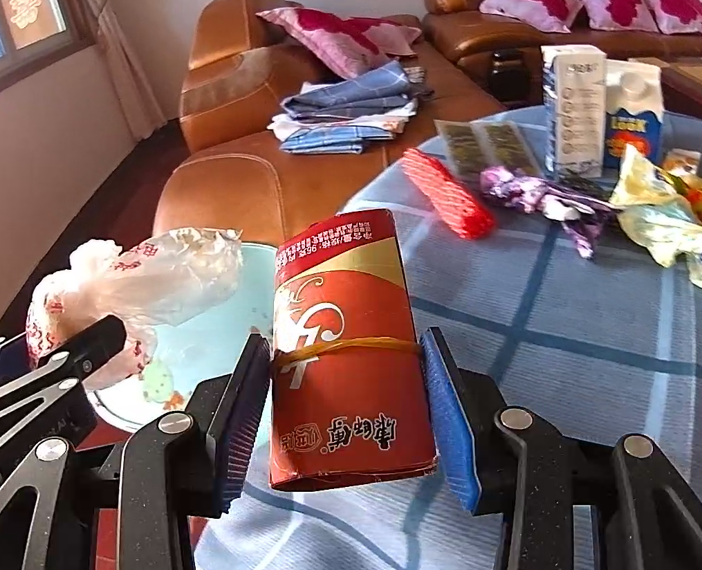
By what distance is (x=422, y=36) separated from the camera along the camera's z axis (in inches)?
78.47

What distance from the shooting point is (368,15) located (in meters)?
2.30

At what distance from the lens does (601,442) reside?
0.639 feet

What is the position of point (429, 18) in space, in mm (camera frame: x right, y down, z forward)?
(465, -1501, 2065)

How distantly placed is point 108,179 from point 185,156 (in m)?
0.49

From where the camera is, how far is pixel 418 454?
0.329ft

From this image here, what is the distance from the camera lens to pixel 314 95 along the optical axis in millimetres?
1103

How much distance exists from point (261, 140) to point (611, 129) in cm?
98.4

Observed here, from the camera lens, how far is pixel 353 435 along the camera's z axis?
102 millimetres

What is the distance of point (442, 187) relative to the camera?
358 millimetres

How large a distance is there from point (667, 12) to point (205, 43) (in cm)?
248.2

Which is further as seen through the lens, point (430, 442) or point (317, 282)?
point (317, 282)

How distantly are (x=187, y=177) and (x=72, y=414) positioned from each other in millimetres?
1102

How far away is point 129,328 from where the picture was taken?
194 mm

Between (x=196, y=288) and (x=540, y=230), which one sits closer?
(x=196, y=288)

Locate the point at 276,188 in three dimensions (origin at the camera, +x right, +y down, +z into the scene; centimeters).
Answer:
(-17.6, -22.8, 98.9)

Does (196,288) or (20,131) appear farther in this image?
(20,131)

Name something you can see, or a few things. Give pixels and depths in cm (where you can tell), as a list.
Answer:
- purple wrapper (546,196): 29.2 cm
- red mesh sleeve (449,196)
- blue checked tablecloth (622,369): 22.5 cm
